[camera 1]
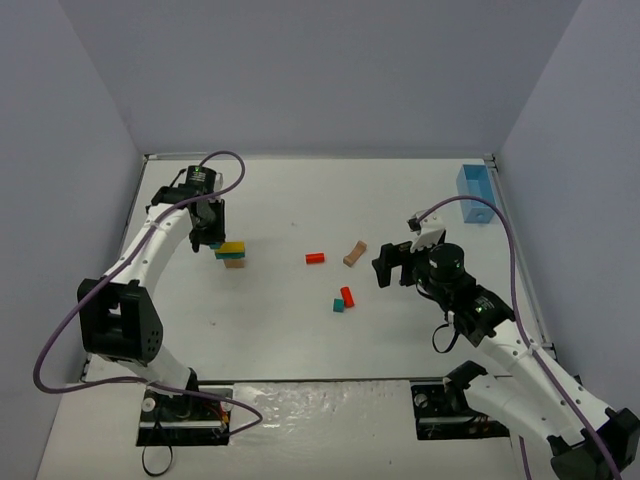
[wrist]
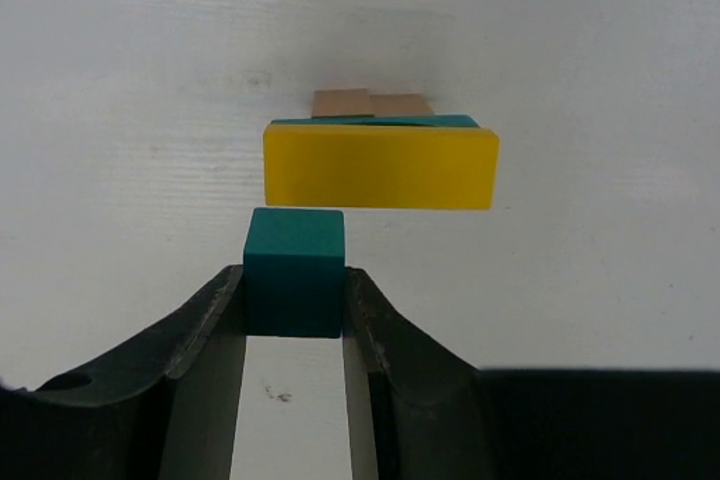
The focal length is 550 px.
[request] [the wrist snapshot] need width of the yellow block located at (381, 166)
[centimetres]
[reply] Roughly 2.6 cm.
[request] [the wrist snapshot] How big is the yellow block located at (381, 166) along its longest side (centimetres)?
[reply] around 7.4 cm
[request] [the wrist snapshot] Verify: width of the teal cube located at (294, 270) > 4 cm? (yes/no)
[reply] No
